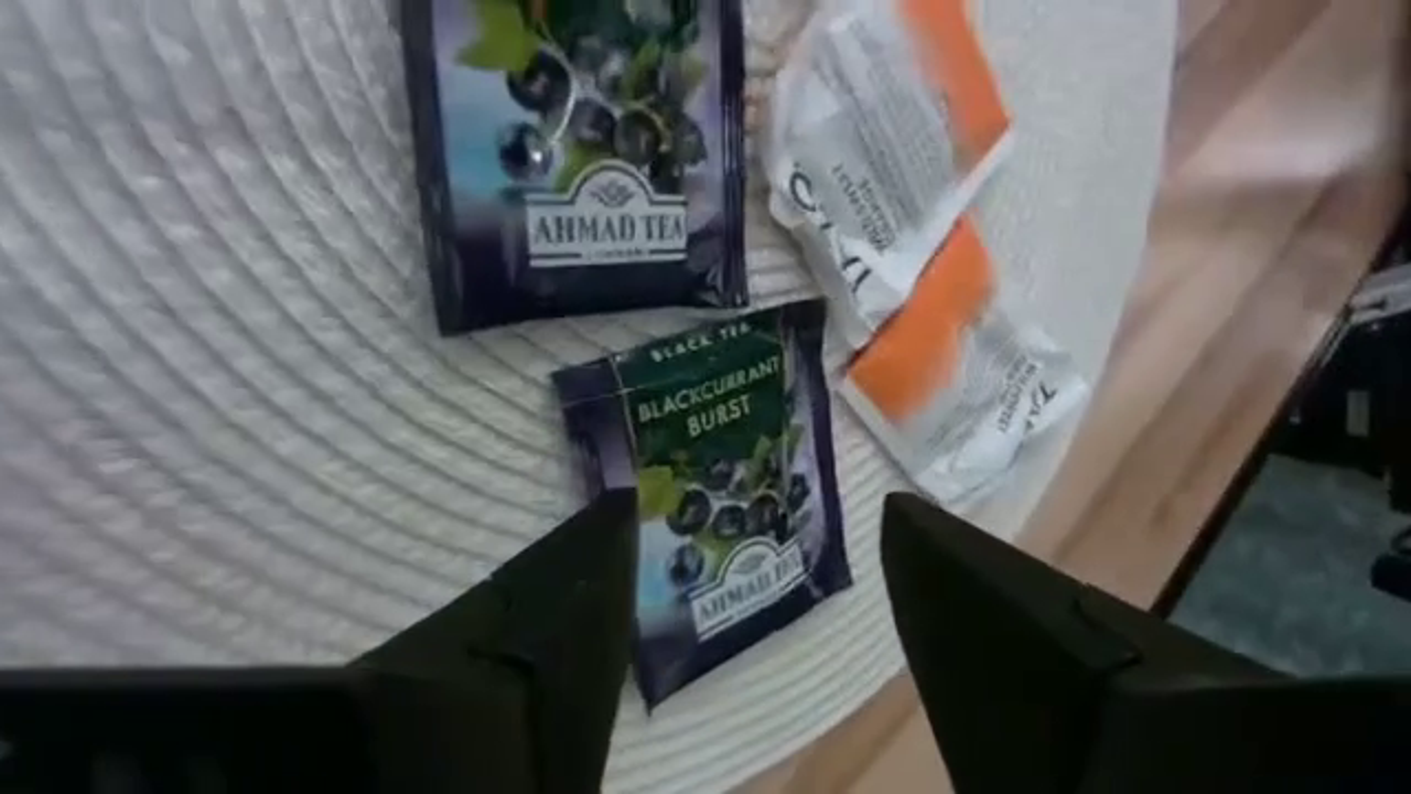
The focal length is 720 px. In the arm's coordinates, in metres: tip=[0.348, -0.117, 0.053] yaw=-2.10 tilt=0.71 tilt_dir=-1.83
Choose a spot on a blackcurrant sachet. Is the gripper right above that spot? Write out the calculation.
Blackcurrant sachet: pixel (726, 497)
Going straight down, the gripper lands at: (623, 471)
Error right in the image: about 0.027 m
Error up in the image: about -0.011 m
Image right, in the arm's axes = (cos(yaw), sin(yaw)) = (cos(-2.10), sin(-2.10)) = (-0.505, -0.863)
Image up, in the arm's axes = (-sin(yaw), cos(yaw)) = (0.863, -0.505)
Move = error right * image right + error up * image up = 0.027 * (-0.505, -0.863) + (-0.011) * (0.863, -0.505) = (-0.023, -0.018) m
New position = tip + move = (0.348, -0.117) + (-0.023, -0.018) = (0.325, -0.135) m
Distance to move = sqrt((-0.023)^2 + (-0.018)^2) = 0.029 m
Lined up (within 0.02 m)? 0.029 >= 0.02, so no
